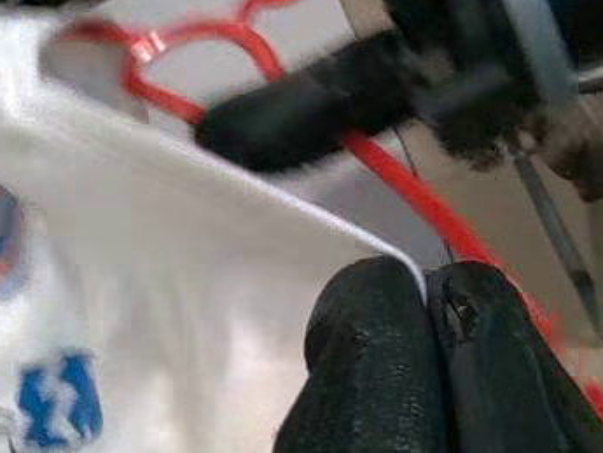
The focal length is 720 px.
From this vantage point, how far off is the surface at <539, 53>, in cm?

18.4 centimeters

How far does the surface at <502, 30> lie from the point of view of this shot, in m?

0.188 meters

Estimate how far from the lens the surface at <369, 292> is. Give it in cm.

8.1 centimeters

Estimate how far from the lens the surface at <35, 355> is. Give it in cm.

24.2 centimeters

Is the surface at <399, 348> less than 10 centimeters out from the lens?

yes

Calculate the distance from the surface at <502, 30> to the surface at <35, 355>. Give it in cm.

18.1 centimeters

